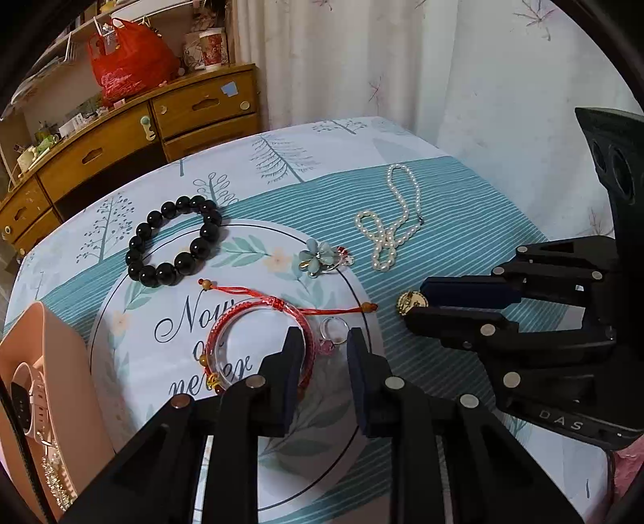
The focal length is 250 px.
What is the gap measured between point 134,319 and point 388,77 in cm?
47.1

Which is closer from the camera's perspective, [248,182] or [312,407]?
[312,407]

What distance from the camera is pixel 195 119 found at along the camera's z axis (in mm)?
597

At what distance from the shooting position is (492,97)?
175mm

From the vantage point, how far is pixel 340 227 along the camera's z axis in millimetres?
182

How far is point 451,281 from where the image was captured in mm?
124

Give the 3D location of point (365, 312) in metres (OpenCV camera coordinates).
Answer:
(0.026, 0.023, 0.140)

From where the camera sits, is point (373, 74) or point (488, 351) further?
point (373, 74)

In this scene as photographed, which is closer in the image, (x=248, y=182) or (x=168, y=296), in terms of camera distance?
(x=168, y=296)

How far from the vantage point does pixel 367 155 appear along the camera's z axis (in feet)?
0.833

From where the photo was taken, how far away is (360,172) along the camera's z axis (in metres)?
0.230

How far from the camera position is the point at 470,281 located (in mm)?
116

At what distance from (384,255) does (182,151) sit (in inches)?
31.53

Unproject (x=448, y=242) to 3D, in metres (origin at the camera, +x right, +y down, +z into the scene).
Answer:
(0.100, -0.024, 0.176)

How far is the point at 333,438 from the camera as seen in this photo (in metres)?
0.099

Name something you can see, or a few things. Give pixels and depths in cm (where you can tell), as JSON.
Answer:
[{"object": "round printed mat", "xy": [133, 322], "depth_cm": 13.0}, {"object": "flower brooch", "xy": [320, 256], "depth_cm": 16.1}, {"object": "pink organizer box", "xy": [52, 362]}, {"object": "watch", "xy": [28, 398]}, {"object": "red cord bracelet", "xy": [261, 346]}, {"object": "ring", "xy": [335, 326]}]

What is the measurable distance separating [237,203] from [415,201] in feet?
0.509

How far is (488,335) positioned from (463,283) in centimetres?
4.0
